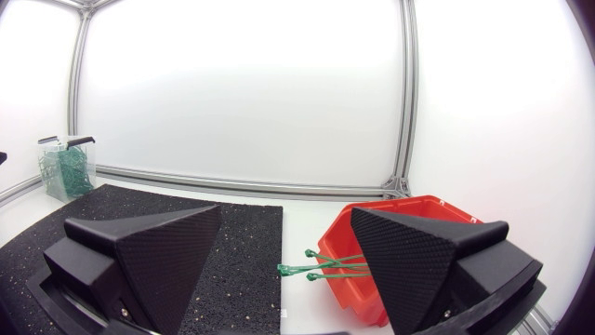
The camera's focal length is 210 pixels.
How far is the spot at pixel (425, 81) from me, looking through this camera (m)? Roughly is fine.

0.50

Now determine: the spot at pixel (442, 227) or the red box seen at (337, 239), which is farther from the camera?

red box seen at (337, 239)

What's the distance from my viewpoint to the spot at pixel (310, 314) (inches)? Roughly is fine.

9

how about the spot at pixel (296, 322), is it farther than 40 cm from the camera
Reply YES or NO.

NO

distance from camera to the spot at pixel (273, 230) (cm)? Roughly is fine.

42

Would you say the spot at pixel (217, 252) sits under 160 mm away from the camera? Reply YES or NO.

NO

